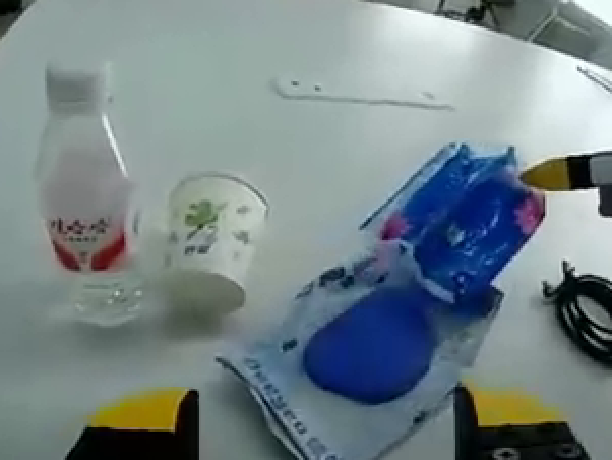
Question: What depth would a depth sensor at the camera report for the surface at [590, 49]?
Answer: around 2.110m

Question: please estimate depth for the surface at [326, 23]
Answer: around 0.817m

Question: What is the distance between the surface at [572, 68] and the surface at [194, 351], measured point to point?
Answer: around 1.534m

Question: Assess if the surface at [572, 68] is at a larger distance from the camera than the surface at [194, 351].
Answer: yes

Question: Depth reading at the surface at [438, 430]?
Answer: around 0.257m

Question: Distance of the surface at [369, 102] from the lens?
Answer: around 0.578m

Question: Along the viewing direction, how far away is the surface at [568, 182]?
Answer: around 0.275m

